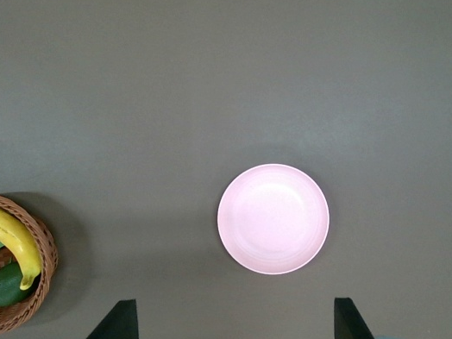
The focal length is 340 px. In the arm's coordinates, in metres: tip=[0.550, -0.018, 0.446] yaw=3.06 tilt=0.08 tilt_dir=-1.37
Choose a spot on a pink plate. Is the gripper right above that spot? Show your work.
Pink plate: at (273, 220)
Going straight down, the gripper lands at: (256, 207)
Gap right in the picture ~ 0.032 m
Gap up in the picture ~ -0.023 m
Picture right, in the arm's axes = (cos(yaw), sin(yaw)) = (cos(3.06), sin(3.06)) = (-0.997, 0.082)
Picture up, in the arm's axes = (-sin(yaw), cos(yaw)) = (-0.082, -0.997)
Move = gap right * picture right + gap up * picture up = 0.032 * (-0.997, 0.082) + (-0.023) * (-0.082, -0.997) = (-0.030, 0.026) m
Target = tip + move = (0.550, -0.018) + (-0.030, 0.026) = (0.520, 0.008) m
Length of the move = sqrt((-0.030)**2 + 0.026**2) = 0.040 m
Lined up (within 0.02 m)? 0.040 >= 0.02, so no
